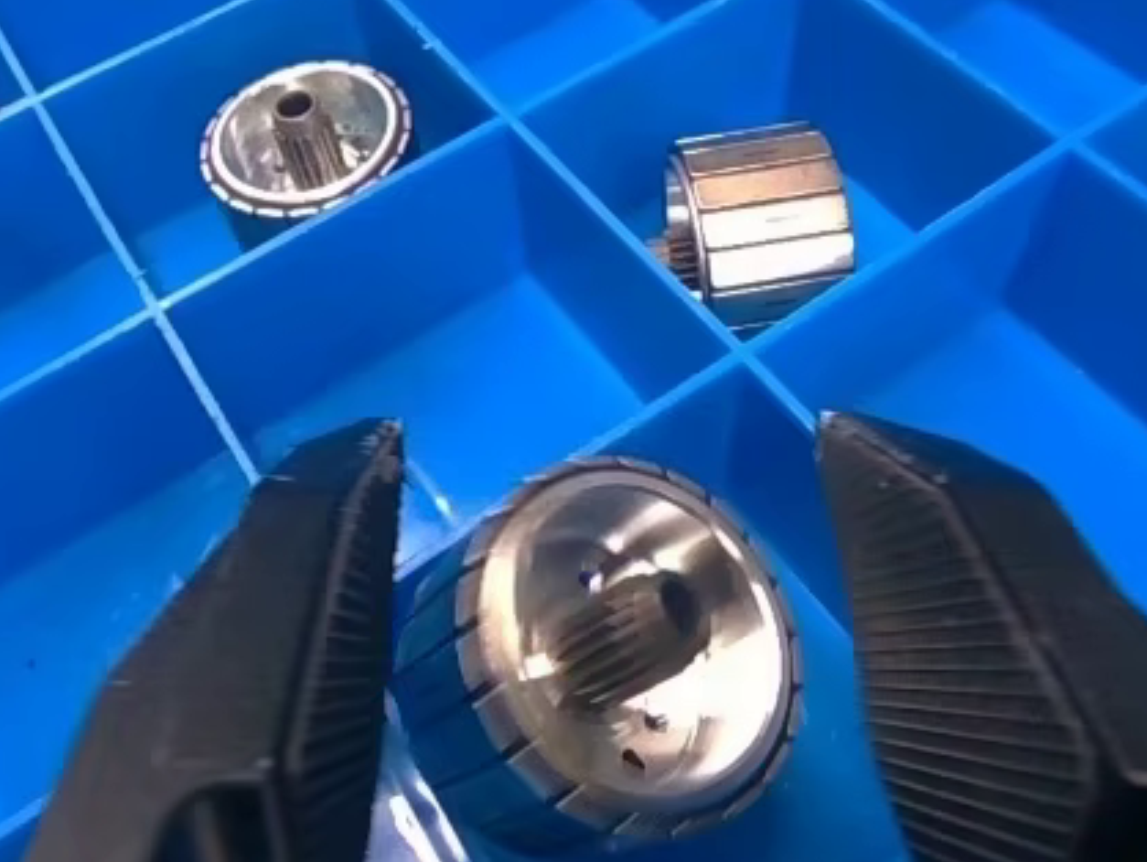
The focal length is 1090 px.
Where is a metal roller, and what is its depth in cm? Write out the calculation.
Location: (605, 657)
Endpoints: (412, 734), (779, 588)
Span in the image = sqrt((779 - 412)**2 + (734 - 588)**2) = 395 px
Physical span ~ 4.4 cm
Depth = focal length * physical span / span in the image = 1090 * 4.4 / 395 = 12.1 cm
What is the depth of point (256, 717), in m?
0.064
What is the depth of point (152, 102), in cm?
18.6
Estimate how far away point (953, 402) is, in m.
0.172
